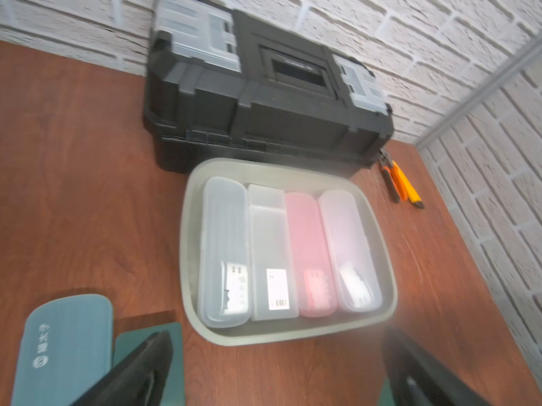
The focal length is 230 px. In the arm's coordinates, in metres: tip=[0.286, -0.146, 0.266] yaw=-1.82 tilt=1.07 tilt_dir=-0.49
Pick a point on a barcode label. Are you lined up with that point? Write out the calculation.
Barcode label: pixel (275, 275)
Where the gripper would land if lowered straight down: (201, 352)
Offset right in the image: about 0.091 m
Offset up in the image: about 0.096 m
Image right, in the arm's axes = (cos(yaw), sin(yaw)) = (cos(-1.82), sin(-1.82)) = (-0.247, -0.969)
Image up, in the arm's axes = (-sin(yaw), cos(yaw)) = (0.969, -0.247)
Move = offset right * image right + offset up * image up = 0.091 * (-0.247, -0.969) + 0.096 * (0.969, -0.247) = (0.071, -0.112) m
Goal = tip + move = (0.286, -0.146) + (0.071, -0.112) = (0.357, -0.258) m
Distance to move = sqrt(0.071^2 + (-0.112)^2) = 0.133 m
Lined up (within 0.02 m)? 0.133 >= 0.02, so no
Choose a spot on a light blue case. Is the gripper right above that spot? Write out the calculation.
Light blue case: pixel (65, 345)
Where the gripper would land if lowered straight down: (201, 352)
Offset right in the image: about -0.141 m
Offset up in the image: about 0.004 m
Image right, in the arm's axes = (cos(yaw), sin(yaw)) = (cos(-1.82), sin(-1.82)) = (-0.247, -0.969)
Image up, in the arm's axes = (-sin(yaw), cos(yaw)) = (0.969, -0.247)
Move = offset right * image right + offset up * image up = -0.141 * (-0.247, -0.969) + 0.004 * (0.969, -0.247) = (0.039, 0.136) m
Goal = tip + move = (0.286, -0.146) + (0.039, 0.136) = (0.325, -0.010) m
Distance to move = sqrt(0.039^2 + 0.136^2) = 0.141 m
Lined up (within 0.02 m)? 0.141 >= 0.02, so no
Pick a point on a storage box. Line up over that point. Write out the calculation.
Storage box: pixel (285, 178)
Where the gripper would land if lowered straight down: (201, 352)
Offset right in the image: about 0.105 m
Offset up in the image: about 0.270 m
Image right, in the arm's axes = (cos(yaw), sin(yaw)) = (cos(-1.82), sin(-1.82)) = (-0.247, -0.969)
Image up, in the arm's axes = (-sin(yaw), cos(yaw)) = (0.969, -0.247)
Move = offset right * image right + offset up * image up = 0.105 * (-0.247, -0.969) + 0.270 * (0.969, -0.247) = (0.236, -0.168) m
Goal = tip + move = (0.286, -0.146) + (0.236, -0.168) = (0.522, -0.314) m
Distance to move = sqrt(0.236^2 + (-0.168)^2) = 0.290 m
Lined up before the move (within 0.02 m)? 0.290 >= 0.02, so no
